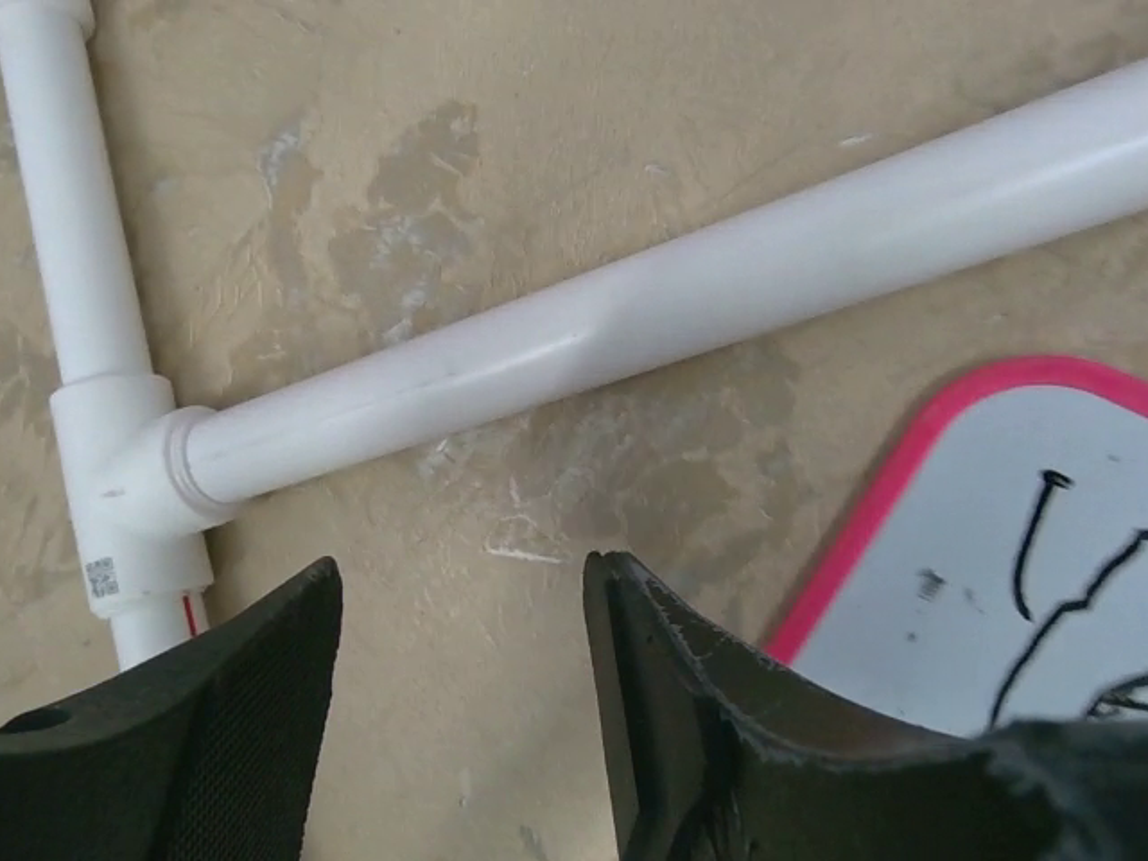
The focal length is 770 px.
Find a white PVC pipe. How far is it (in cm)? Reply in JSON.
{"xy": [1147, 135], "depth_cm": 12.8}
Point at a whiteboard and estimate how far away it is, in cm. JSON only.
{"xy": [1035, 587], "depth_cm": 15.3}
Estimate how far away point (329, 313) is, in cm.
22.1
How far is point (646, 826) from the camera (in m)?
0.110
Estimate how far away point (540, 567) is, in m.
0.195
